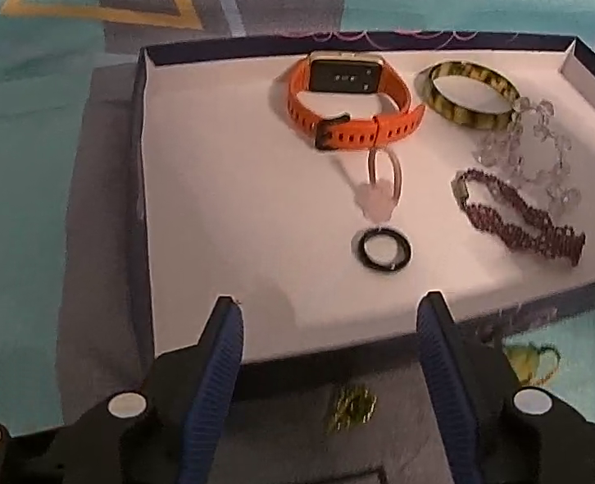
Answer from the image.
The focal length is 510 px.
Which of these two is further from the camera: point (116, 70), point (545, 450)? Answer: point (116, 70)
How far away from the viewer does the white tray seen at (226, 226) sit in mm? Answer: roughly 209mm
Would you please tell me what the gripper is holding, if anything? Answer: Nothing; it's open and empty.
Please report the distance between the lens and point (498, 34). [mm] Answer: roughly 289mm
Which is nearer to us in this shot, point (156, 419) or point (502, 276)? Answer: point (156, 419)
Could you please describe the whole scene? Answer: A shallow box with a white inside and dark edges sits on a patterned cloth in teal and grey. Inside it are an orange-strapped watch, a yellow and dark patterned bangle, a clear beaded piece, a dark reddish beaded bracelet, a hair tie with a pink ornament and a small black ring. Two gripper fingers reach in from the bottom of the view, and some small yellowish items lie outside the box.
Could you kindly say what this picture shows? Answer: It shows an open robot gripper in front of a shallow white-lined box holding an orange-strapped watch and several pieces of jewelry and accessories.
